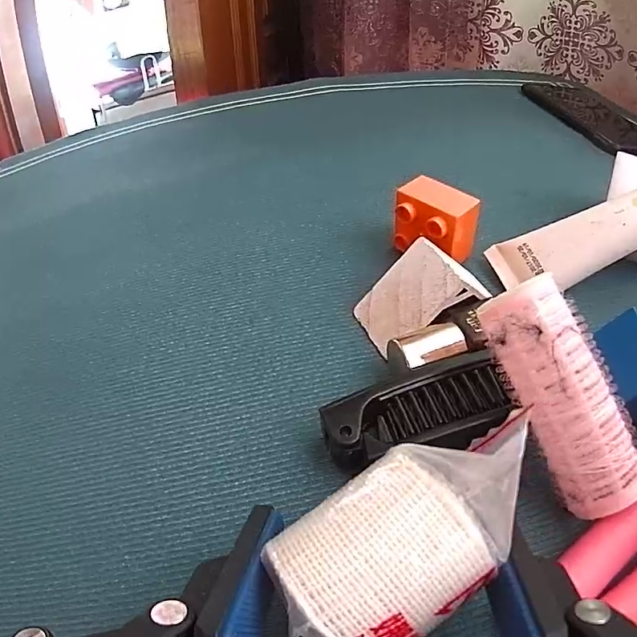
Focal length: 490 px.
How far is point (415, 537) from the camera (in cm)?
9.1
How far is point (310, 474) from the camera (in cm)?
14.9
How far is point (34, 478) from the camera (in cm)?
14.2
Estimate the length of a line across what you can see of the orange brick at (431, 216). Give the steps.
Real size ≈ 3.6 cm
Endpoints: (395, 210), (476, 225)
Apparent size = √((476 - 395)² + (225 - 210)²) = 82 px
